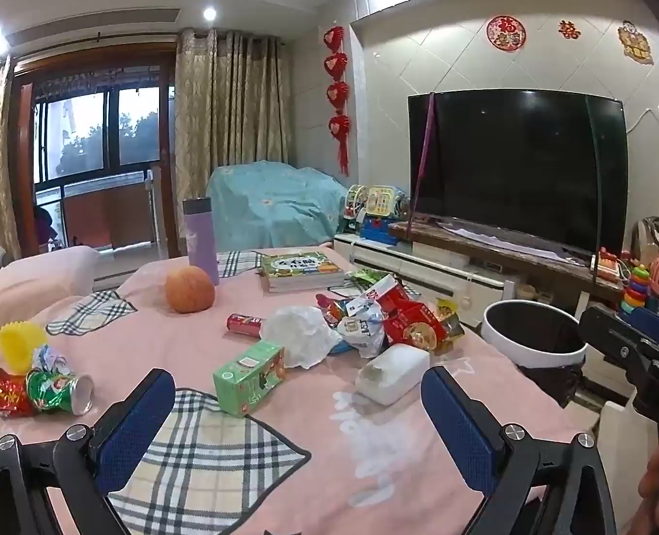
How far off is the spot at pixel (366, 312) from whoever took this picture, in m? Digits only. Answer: 0.37
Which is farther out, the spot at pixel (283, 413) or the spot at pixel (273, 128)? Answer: spot at pixel (273, 128)
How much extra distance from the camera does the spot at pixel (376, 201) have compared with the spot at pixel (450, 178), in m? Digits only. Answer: 0.37
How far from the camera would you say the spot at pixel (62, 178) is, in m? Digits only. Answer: 2.47
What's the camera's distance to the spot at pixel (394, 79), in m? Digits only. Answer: 1.75
